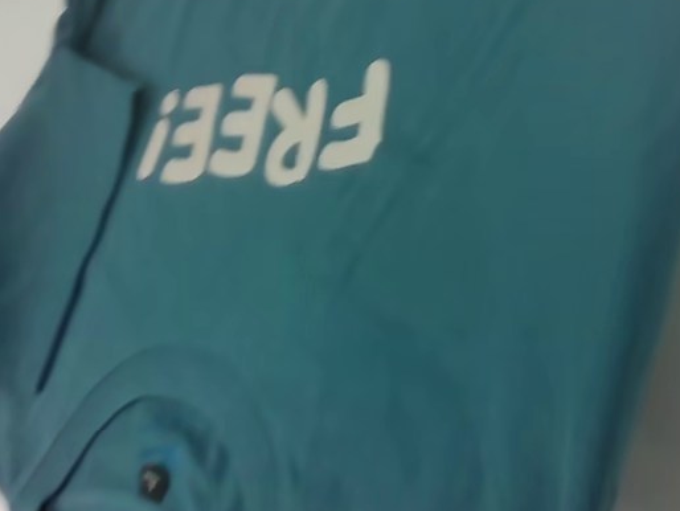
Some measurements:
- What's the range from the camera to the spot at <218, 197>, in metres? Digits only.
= 0.392
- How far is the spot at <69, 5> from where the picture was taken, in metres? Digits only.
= 0.536
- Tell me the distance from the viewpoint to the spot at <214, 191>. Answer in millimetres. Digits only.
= 395
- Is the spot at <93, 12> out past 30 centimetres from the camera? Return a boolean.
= true
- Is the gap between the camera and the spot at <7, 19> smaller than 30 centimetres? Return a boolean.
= false
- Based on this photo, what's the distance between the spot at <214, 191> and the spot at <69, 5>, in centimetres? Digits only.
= 22.6
